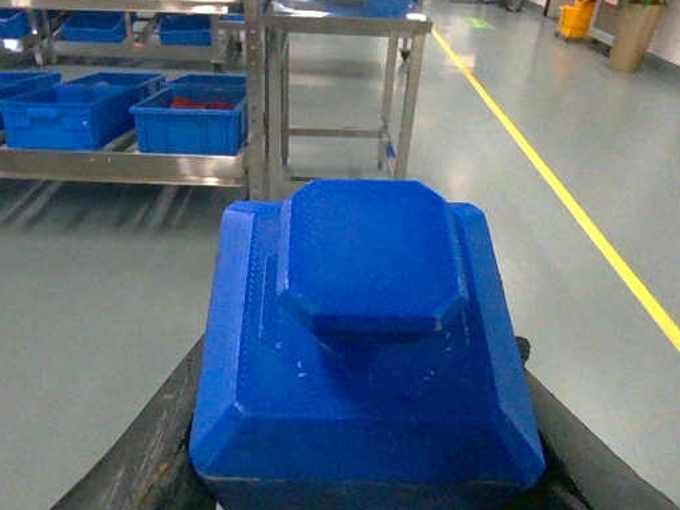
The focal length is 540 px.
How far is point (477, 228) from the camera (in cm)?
8.9
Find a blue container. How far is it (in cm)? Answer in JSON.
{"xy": [365, 408], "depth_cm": 6.5}
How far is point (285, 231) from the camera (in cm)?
6.6
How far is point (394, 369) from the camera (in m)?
0.067
